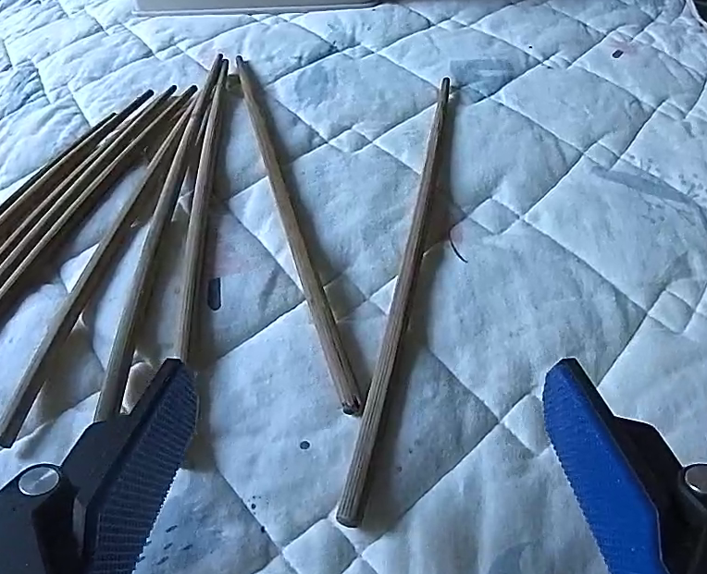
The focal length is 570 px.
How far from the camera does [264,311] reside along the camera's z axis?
0.197m

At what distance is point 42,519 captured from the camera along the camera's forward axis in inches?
2.60

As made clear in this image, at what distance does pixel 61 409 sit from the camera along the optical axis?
0.169 meters

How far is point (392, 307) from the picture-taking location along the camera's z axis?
0.639 feet

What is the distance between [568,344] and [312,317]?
0.289 feet

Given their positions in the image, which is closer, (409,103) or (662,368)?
(662,368)

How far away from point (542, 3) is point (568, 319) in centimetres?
30.6

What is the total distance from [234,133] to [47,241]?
10.6cm

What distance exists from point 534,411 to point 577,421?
0.073m

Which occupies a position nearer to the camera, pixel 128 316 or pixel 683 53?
pixel 128 316

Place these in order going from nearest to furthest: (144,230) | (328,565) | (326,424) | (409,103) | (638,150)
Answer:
(328,565), (326,424), (144,230), (638,150), (409,103)

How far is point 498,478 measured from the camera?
6.08 inches

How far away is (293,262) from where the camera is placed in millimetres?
213

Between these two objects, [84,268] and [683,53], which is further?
[683,53]

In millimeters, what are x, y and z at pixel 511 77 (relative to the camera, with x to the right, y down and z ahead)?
(91, -119, 303)

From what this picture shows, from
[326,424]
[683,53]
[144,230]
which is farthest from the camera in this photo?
[683,53]

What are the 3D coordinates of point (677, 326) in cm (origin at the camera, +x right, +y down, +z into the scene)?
(11.8, 1.7, 18.4)

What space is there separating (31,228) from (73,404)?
0.317ft

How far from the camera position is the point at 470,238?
0.218 meters

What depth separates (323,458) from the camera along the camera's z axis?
16.1 centimetres

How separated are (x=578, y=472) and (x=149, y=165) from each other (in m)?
0.221

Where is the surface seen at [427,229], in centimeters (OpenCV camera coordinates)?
(2.9, -2.2, 22.1)

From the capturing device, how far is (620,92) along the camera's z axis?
290 mm
